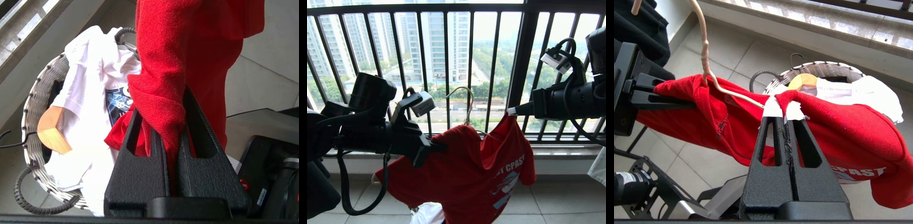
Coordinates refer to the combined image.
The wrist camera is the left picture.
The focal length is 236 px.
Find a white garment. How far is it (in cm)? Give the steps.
Pixel: (92, 71)
Edges: (64, 190), (106, 33)
Span in the image = sqrt((106 - 64)**2 + (190 - 33)**2) = 163 px
Real span ~ 36.9 cm
Depth = focal length * real span / span in the image = 236 * 36.9 / 163 = 53.4 cm
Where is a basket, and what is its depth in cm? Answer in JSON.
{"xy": [34, 108], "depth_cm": 57.0}
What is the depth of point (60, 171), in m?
0.51
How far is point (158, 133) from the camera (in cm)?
8.8
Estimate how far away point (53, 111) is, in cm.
53.7
